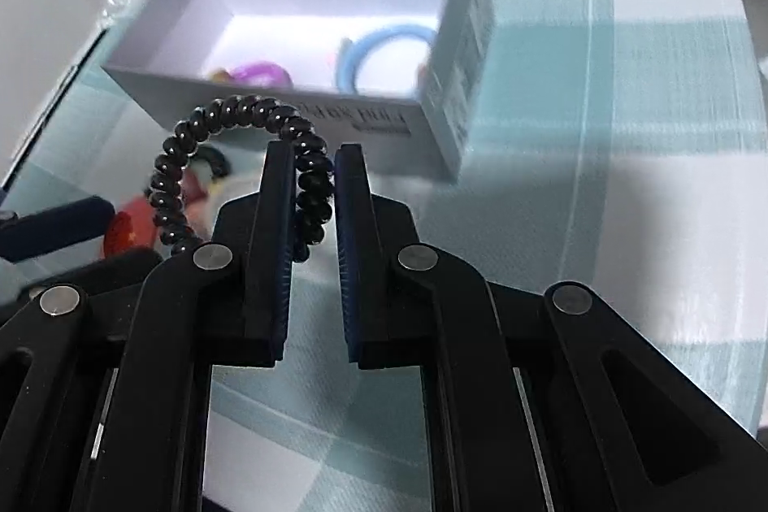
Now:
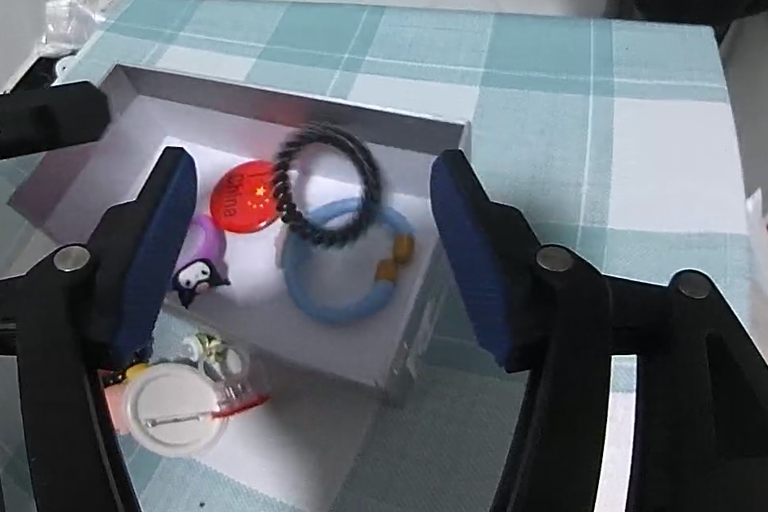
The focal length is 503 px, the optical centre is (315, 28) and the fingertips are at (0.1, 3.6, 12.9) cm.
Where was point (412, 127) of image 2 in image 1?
out of view
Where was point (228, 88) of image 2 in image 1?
out of view
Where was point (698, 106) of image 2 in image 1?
out of view
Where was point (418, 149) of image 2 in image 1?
out of view
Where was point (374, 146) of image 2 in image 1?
out of view
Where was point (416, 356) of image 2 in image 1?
[456, 123]
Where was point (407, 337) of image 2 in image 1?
[437, 72]
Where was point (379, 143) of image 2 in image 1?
out of view
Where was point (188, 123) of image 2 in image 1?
out of view
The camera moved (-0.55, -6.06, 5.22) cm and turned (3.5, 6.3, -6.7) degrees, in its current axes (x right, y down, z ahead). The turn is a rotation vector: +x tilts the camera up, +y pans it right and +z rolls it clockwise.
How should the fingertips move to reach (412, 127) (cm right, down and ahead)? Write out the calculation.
Match in image 1: out of view, so can't triangulate
Estimated depth: about 18.6 cm
Right of the camera = (x - centre x) * depth / focal length = (412 - 315) * 18.6 / 503 = 3.6 cm
Down from the camera = (y - centre y) * depth / focal length = (127 - 28) * 18.6 / 503 = 3.7 cm
From the fingertips = (right, down, depth) - fingertips = (3.6, 3.7, 18.6) - (0.1, 3.6, 12.9) = (3.5, 0.1, 5.7) cm
Is that point where the fingertips would close? no
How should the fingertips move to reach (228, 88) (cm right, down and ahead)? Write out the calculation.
Match in image 1: out of view, so can't triangulate
Estimated depth: about 22.2 cm
Right of the camera = (x - centre x) * depth / focal length = (228 - 315) * 22.2 / 503 = -3.8 cm
Down from the camera = (y - centre y) * depth / focal length = (88 - 28) * 22.2 / 503 = 2.6 cm
From the fingertips = (right, down, depth) - fingertips = (-3.8, 2.6, 22.2) - (0.1, 3.6, 12.9) = (-3.9, -1.0, 9.3) cm
Is that point where the fingertips would close? no
